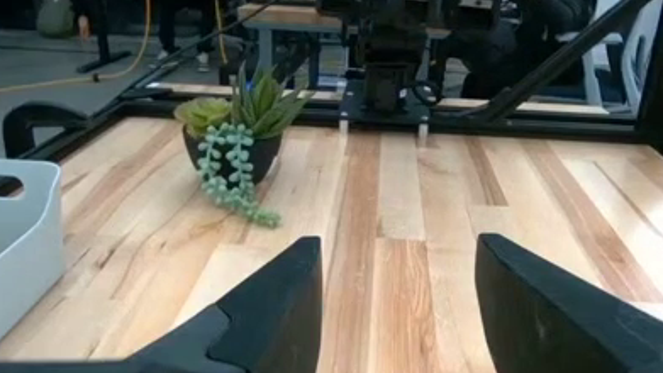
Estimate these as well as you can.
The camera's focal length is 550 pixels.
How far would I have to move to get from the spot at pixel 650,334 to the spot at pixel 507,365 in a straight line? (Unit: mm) 29 millimeters or so.
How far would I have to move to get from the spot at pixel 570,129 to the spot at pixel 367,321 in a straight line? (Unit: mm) 499 millimeters or so.
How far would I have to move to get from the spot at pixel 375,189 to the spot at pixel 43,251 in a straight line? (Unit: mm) 313 millimeters or so.
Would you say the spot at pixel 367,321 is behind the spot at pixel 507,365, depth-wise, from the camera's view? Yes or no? yes
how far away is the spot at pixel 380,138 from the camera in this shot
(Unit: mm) Looks like 724 millimeters.
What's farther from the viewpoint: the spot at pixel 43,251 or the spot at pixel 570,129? the spot at pixel 570,129
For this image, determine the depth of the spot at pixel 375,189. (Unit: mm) That's 576 millimeters.
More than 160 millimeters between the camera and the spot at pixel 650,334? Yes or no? no
